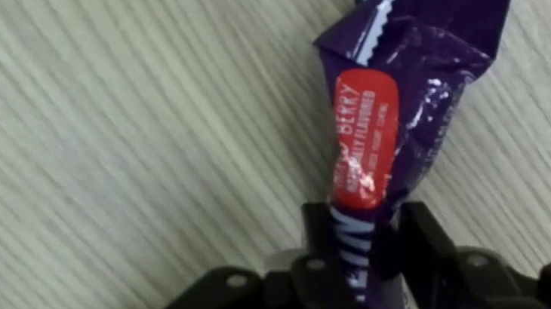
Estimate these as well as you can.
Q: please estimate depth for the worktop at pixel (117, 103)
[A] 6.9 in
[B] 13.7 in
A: A
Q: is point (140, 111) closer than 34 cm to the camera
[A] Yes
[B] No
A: A
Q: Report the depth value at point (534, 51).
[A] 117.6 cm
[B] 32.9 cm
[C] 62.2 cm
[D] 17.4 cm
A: D
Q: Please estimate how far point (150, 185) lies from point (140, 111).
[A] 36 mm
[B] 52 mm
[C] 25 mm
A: C
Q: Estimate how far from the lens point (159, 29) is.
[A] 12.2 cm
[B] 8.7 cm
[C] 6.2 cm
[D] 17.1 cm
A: D
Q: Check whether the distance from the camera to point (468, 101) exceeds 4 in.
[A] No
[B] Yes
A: B
